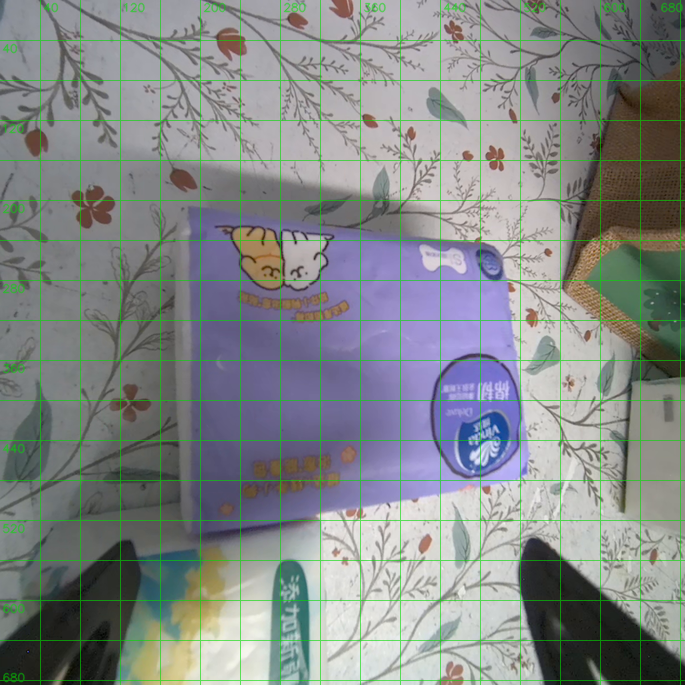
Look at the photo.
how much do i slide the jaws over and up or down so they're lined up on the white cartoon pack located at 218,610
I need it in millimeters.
32 mm left, then 27 mm down.

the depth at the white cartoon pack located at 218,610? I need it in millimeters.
111 mm.

